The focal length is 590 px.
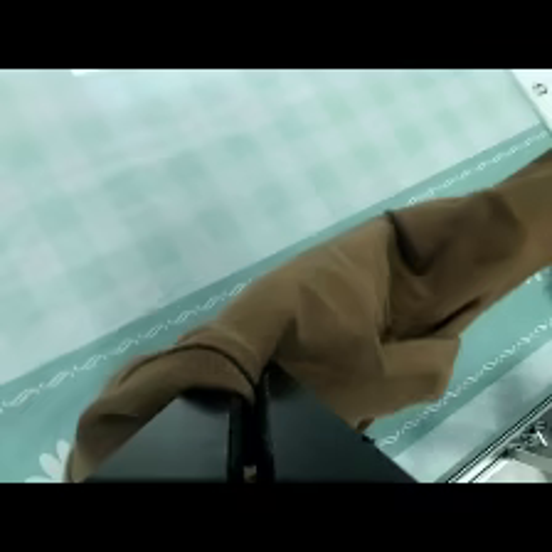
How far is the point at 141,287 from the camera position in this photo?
617mm

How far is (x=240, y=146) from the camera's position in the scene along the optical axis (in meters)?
0.712

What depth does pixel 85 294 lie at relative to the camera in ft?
1.954

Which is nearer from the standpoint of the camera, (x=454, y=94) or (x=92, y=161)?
(x=92, y=161)

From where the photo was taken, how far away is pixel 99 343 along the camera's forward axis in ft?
1.918

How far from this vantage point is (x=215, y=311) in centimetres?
63.6

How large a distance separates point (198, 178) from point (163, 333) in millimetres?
189

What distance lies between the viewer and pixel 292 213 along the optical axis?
706 mm

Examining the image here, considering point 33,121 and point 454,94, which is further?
point 454,94

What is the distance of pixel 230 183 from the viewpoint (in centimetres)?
69.1

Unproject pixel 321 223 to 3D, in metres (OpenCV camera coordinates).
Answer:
(0.078, -0.076, 0.715)

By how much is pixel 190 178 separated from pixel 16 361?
0.898 feet

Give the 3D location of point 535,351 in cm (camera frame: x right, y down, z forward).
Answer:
(35.9, 8.4, 76.2)

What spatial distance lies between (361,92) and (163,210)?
338mm

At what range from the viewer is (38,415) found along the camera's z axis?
0.545 metres

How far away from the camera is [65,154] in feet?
2.090

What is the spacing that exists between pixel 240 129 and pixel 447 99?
332 millimetres

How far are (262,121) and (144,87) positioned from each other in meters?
0.148

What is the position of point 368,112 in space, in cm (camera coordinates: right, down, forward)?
(15.0, -23.4, 79.6)

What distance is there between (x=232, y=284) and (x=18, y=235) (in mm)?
226

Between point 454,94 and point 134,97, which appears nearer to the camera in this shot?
point 134,97
